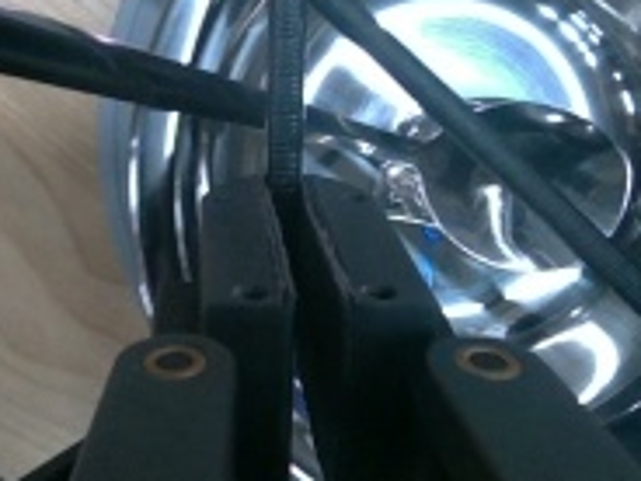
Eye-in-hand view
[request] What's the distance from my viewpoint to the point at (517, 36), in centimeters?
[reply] 16.5 centimeters or so.
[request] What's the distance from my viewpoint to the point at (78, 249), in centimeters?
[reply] 16.3 centimeters, roughly.
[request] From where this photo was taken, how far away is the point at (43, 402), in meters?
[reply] 0.168 meters from the camera.
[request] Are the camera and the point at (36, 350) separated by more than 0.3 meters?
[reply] No
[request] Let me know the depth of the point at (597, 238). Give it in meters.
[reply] Somewhere near 0.103 meters.
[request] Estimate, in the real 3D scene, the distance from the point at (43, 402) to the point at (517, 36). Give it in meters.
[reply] That's roughly 0.132 meters.
